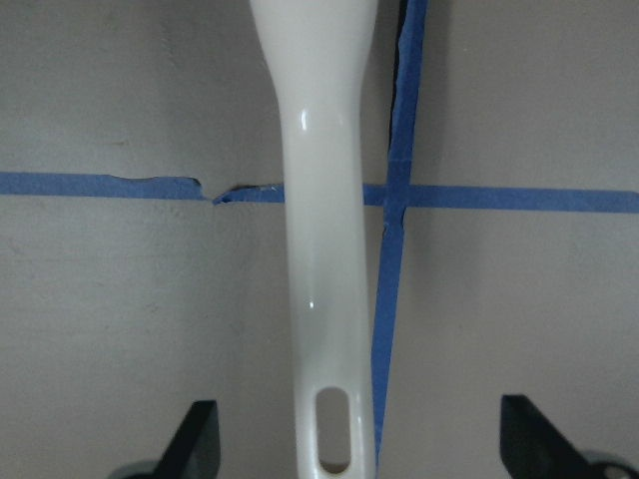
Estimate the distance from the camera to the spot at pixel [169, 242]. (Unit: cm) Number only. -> 20.7
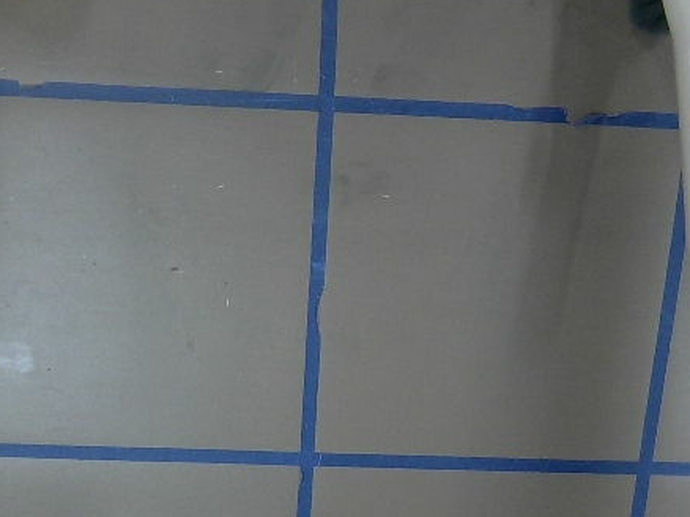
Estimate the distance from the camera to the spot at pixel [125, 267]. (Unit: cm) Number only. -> 46.8
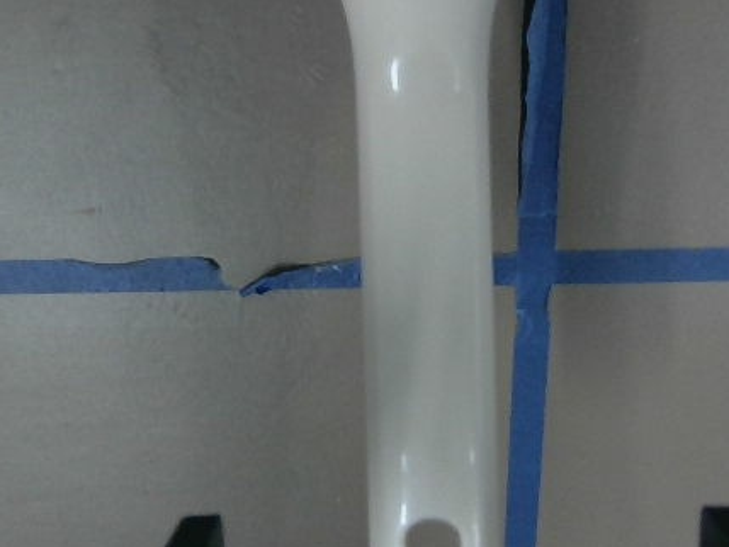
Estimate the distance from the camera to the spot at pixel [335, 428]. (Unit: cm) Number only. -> 23.1
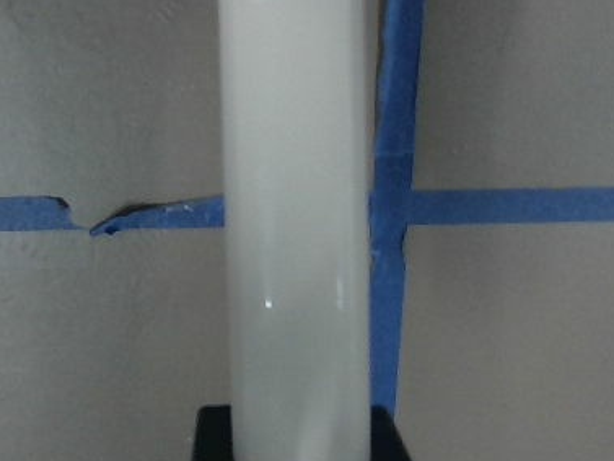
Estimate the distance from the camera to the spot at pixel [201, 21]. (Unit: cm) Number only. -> 17.2
